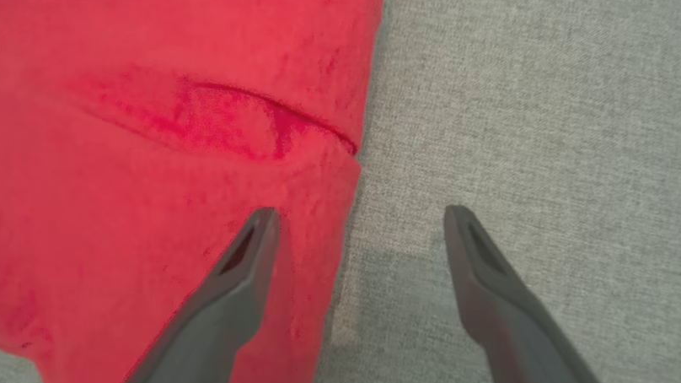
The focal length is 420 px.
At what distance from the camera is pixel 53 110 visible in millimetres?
114

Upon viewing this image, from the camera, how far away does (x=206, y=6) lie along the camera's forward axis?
0.389 ft

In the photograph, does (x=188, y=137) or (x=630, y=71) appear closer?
(x=188, y=137)

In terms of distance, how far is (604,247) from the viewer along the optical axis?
0.14 m

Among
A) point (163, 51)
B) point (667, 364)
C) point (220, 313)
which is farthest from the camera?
point (667, 364)

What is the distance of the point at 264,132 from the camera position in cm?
11.6

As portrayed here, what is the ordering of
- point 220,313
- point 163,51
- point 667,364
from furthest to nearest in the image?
point 667,364
point 163,51
point 220,313

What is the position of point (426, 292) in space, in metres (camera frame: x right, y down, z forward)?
(0.031, 0.036, 0.147)

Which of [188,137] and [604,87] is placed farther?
[604,87]

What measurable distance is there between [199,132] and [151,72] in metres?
0.02

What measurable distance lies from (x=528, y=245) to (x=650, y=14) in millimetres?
104

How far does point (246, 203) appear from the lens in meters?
0.11

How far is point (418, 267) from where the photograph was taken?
0.15m

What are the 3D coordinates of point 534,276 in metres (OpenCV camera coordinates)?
(0.068, 0.030, 0.144)

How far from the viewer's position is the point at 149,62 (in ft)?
0.37

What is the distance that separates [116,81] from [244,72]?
0.04 meters

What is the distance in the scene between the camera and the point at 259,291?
8.4 cm

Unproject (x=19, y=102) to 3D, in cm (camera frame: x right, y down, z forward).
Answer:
(-9.0, -2.5, 11.5)

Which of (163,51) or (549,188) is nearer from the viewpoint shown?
(163,51)

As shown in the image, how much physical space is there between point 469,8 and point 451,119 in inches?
1.85

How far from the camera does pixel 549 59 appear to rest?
0.16m

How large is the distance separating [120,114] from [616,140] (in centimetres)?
16.5

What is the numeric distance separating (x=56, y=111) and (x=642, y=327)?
0.20 meters
